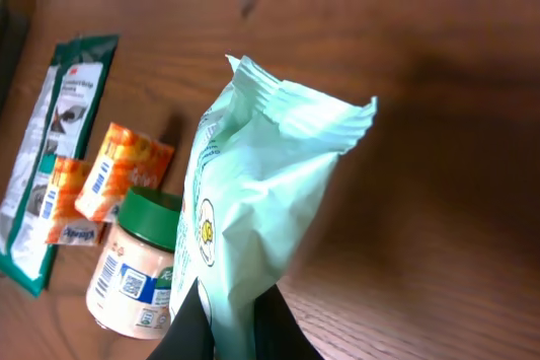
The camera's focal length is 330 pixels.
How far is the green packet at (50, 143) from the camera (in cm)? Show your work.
True span ≈ 29.8 cm
Edges: (12, 276), (82, 37)
Span in the image = sqrt((82 - 12)^2 + (276 - 37)^2) = 249 px
Depth = focal length * true span / span in the image = 330 * 29.8 / 249 = 39.5 cm
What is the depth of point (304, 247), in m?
0.205
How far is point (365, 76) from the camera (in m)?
0.205
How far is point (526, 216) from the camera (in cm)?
15.0
